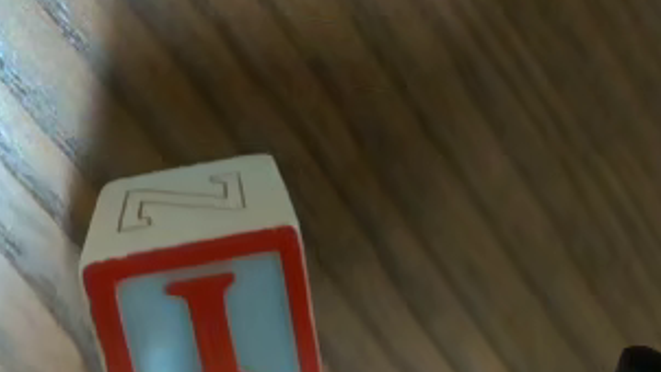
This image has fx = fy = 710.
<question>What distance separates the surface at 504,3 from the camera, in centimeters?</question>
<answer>Around 12.4 centimeters.</answer>
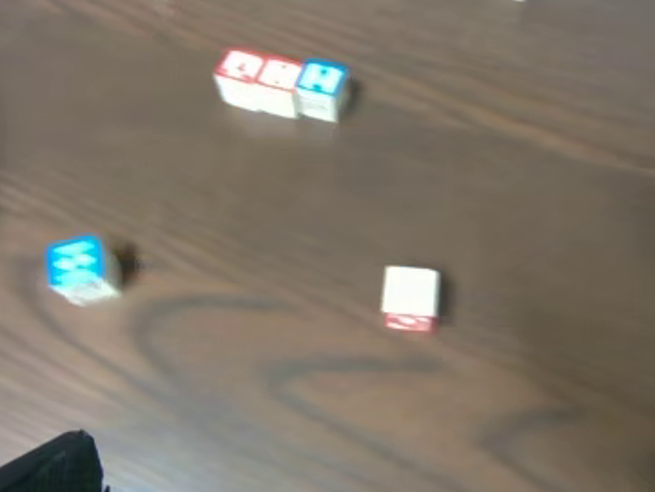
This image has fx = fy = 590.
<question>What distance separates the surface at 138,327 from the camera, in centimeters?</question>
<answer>Around 39.3 centimeters.</answer>
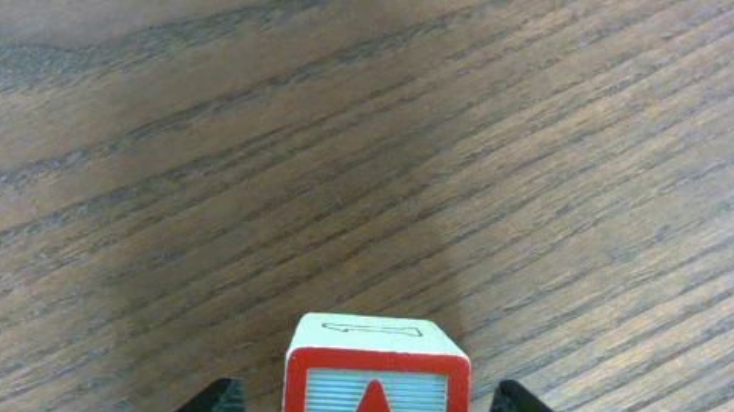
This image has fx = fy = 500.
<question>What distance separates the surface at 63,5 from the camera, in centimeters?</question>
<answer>Around 10.7 centimeters.</answer>
